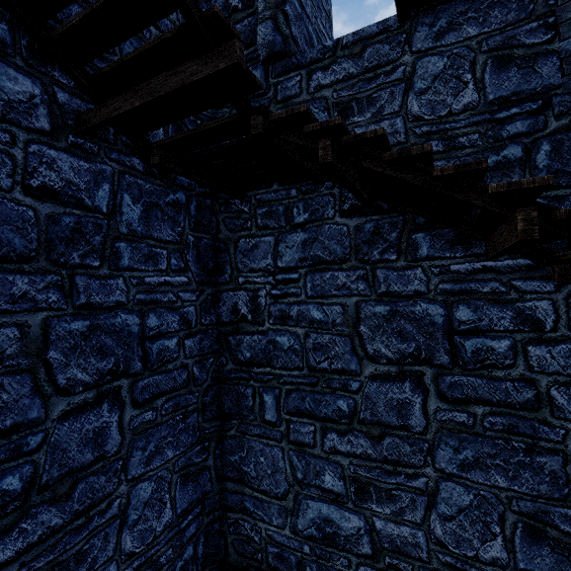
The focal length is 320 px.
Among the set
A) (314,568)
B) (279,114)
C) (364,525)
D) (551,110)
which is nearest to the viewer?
(279,114)

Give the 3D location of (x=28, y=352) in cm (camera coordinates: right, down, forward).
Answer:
(-236, 61, 288)

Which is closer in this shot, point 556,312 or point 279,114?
point 279,114

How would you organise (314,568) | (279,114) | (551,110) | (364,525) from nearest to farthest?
(279,114)
(551,110)
(364,525)
(314,568)

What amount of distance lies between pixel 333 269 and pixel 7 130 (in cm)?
374

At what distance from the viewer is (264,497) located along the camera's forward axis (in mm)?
4895

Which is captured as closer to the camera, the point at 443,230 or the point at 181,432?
the point at 443,230

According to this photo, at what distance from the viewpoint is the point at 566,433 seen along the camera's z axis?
10.8 ft

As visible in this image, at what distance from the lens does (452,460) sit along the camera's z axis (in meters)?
3.76

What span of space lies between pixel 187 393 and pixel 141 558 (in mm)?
1895

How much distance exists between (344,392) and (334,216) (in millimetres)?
2397

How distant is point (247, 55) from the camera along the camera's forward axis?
4.98 metres

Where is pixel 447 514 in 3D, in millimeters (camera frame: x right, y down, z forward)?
(1871, 2647, 3799)

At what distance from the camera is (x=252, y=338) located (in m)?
4.97

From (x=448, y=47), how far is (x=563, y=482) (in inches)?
194

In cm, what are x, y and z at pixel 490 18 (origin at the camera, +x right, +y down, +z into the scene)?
(233, -304, 353)

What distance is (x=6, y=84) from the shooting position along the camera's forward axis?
275cm

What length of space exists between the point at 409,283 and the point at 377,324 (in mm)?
659

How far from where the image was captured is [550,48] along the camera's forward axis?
329cm

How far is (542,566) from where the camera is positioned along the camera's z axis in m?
3.41

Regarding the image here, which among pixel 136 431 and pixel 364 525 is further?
pixel 364 525

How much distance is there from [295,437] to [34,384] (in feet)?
10.8

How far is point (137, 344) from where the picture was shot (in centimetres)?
392
